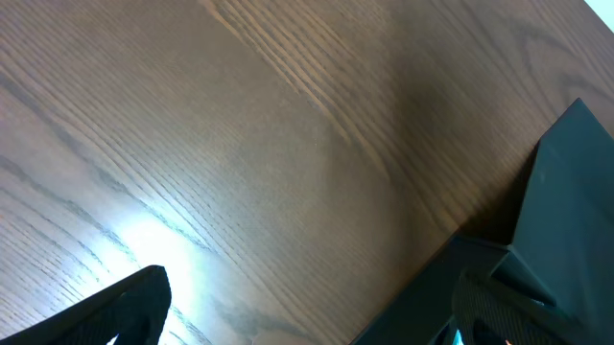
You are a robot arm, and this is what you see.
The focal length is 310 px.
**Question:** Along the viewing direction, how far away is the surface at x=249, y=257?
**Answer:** 0.327 m

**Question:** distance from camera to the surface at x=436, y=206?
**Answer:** 0.360 m

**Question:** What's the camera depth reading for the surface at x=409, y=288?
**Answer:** 0.352 m

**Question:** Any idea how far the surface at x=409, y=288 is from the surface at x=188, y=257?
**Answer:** 0.243 m

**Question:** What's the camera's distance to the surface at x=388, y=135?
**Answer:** 0.352 m

